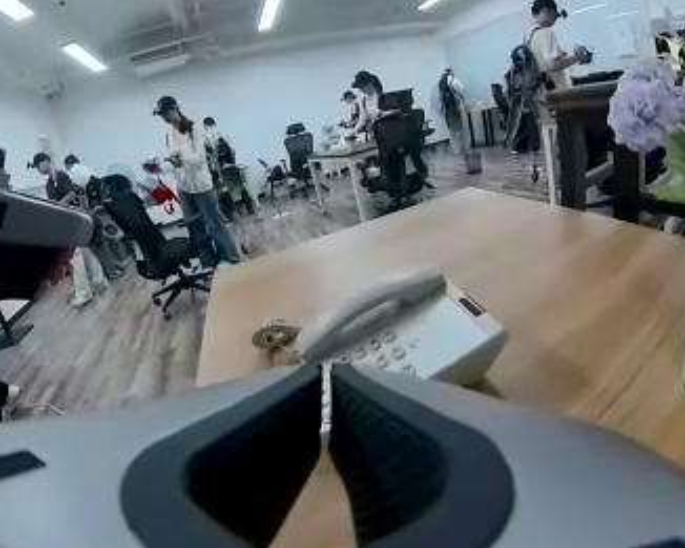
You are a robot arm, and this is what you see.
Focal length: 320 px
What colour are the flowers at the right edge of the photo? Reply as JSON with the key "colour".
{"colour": "light purple"}
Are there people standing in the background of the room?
Yes, there are several.
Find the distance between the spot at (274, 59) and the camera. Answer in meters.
Approximately 4.54 meters.
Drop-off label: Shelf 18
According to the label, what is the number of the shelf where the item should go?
Shelf 18
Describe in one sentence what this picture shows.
A gripper reaches over a wooden table with a corded telephone on it, in a bright room where several people stand among desks and office chairs.
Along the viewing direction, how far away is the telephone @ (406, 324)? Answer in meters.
Approximately 0.37 meters.
